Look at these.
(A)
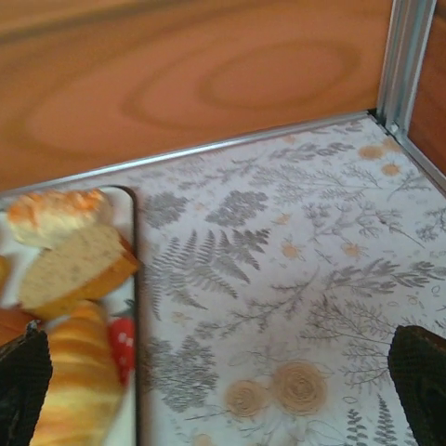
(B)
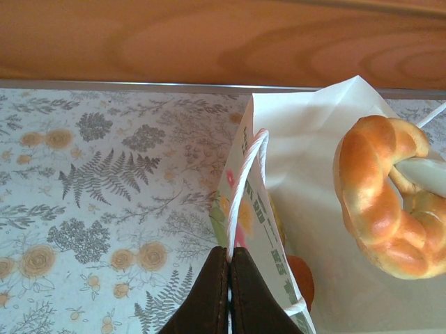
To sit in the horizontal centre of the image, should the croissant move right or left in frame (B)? left
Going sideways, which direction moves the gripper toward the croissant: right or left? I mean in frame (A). left
